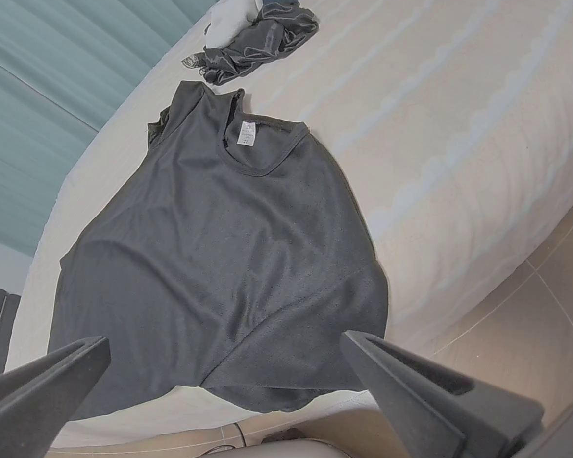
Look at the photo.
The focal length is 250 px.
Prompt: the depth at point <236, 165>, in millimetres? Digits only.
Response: 282

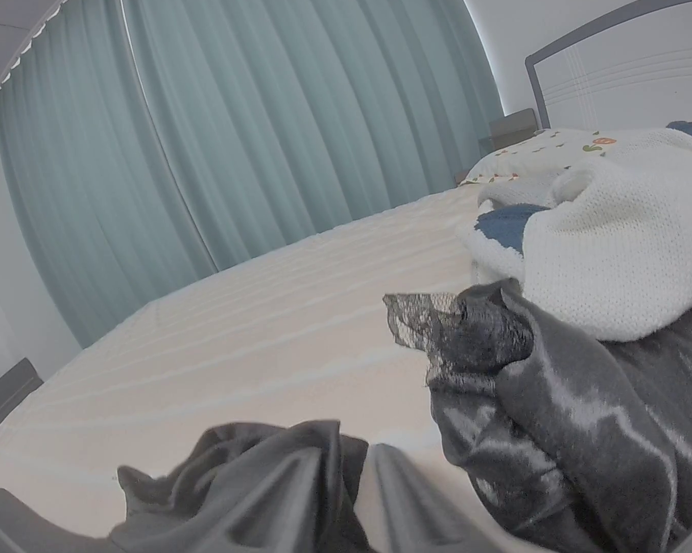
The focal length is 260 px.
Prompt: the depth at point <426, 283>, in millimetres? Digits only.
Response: 271

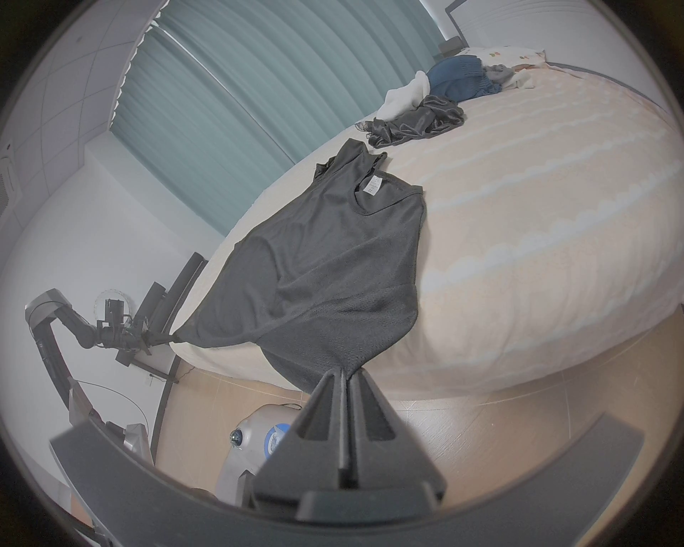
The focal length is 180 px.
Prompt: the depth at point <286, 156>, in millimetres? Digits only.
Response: 1570

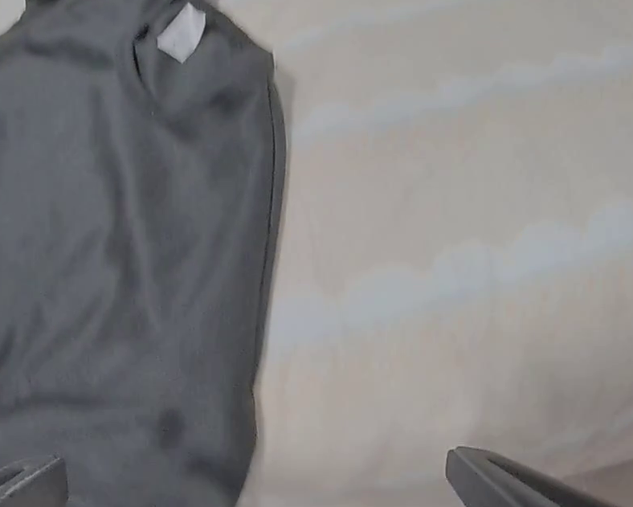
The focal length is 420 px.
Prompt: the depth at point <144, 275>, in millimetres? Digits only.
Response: 145

